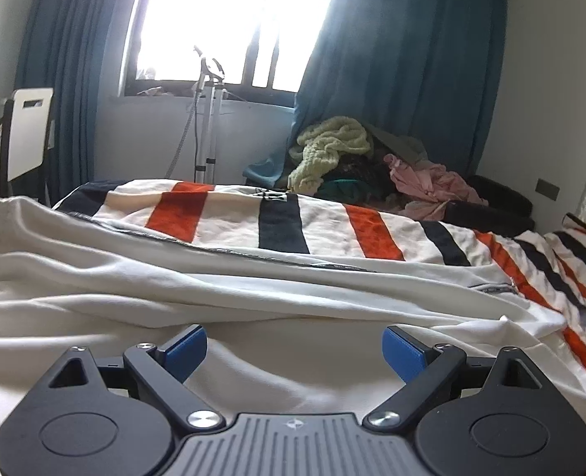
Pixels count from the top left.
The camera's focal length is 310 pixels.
[request] How much farther from the viewer is the point at <369, 101> than the point at <505, 340>? (in m) Answer in JSON.
[reply] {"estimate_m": 1.35}
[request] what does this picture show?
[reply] a gripper with open jaws in front of a rumpled bed with white and striped bedding, with some clothes piled behind it near a window.
[request] Compute the norm of the vector from the metal stand at <210, 113> to the spot at <251, 298>. (in m) Answer in JSON.
[reply] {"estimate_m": 1.51}
[request] Let me know how far beyond the point at <64, 103> the point at <469, 167> sits along the viewing direction. (in m) Answer in JSON.
[reply] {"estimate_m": 0.74}
[request] Which object lies further away from the lens, the metal stand at <210, 113> or the spot at <251, 298>? Answer in JSON.
[reply] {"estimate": "metal stand"}
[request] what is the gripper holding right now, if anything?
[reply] nothing, it's empty
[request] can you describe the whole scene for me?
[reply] it's a room with a bright window and blue curtains, seen from behind a black gripper with blue pads on its fingers. a bed covered in white fabric with orange and black stripes fills most of the view. some crumpled cream and pink clothes are piled at the back, and a metal stand is by the window.
